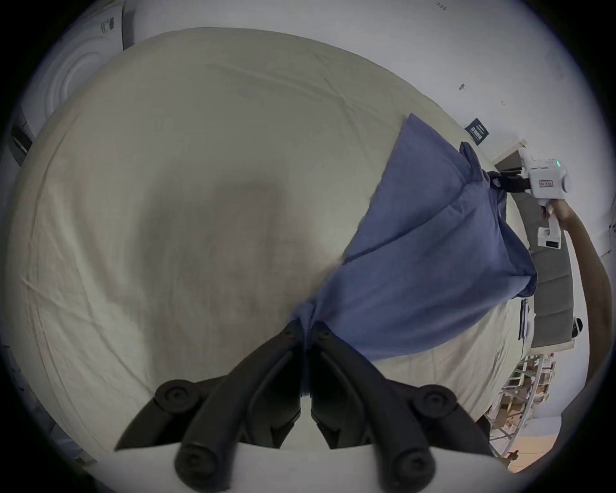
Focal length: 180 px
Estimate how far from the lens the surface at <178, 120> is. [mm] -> 133 mm.
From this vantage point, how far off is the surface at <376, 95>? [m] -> 0.252 m.
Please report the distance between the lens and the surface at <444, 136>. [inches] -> 13.1 in.
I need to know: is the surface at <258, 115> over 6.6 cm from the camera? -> Yes.
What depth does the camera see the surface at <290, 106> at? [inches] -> 6.6 in.
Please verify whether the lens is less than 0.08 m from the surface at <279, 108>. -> No.
